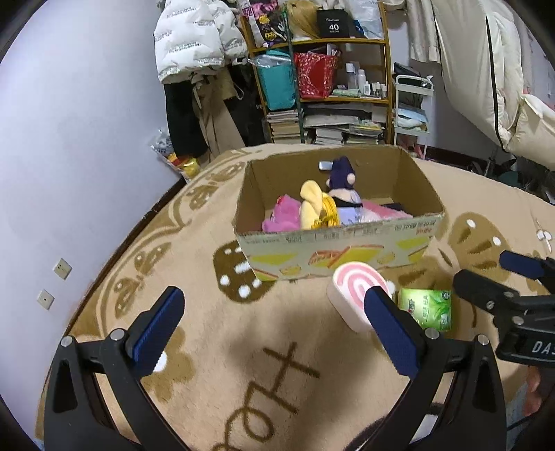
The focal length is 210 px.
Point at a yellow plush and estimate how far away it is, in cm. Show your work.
Position in the image: (318, 212)
Opposite edges: (301, 205), (334, 201)
Span in the image = sqrt((334 - 301)^2 + (205 - 201)^2) = 33 px
Actual span: about 4.2 cm
Depth = focal length * actual span / span in the image = 210 * 4.2 / 33 = 26.7 cm
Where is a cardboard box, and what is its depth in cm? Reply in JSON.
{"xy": [388, 176], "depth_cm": 31.7}
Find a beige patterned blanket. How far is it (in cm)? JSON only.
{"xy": [264, 370], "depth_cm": 21.2}
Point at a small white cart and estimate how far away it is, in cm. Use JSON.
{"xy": [399, 86], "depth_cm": 70.4}
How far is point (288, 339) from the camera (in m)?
0.237
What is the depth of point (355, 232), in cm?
20.7
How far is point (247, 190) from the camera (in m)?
0.287
